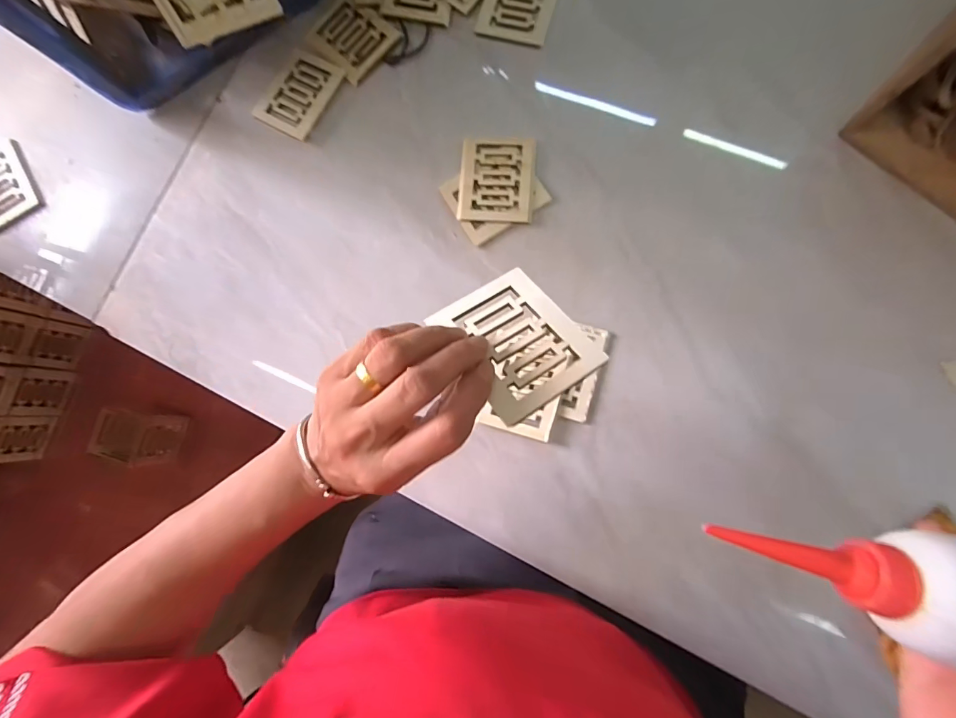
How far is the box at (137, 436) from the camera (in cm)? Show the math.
Edge pixels: (92, 432), (182, 443)
True size ≈ 12.6 cm
Size in the image = sqrt((182 - 92)^2 + (443 - 432)^2) = 91 px
Focal length ≈ 430 px
Depth = focal length * true size / size in the image = 430 * 12.6 / 91 = 59.5 cm
